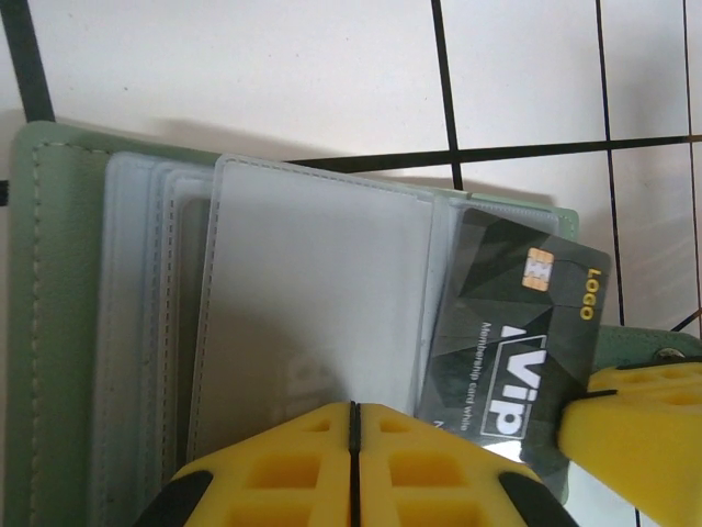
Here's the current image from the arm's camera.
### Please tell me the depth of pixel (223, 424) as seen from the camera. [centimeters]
7.9 cm

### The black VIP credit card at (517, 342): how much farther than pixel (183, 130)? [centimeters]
3.4 cm

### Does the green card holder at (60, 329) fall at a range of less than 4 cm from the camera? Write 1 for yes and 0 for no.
0

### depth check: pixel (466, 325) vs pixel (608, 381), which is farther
Pixel (608, 381)

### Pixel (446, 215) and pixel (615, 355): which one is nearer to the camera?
Pixel (446, 215)

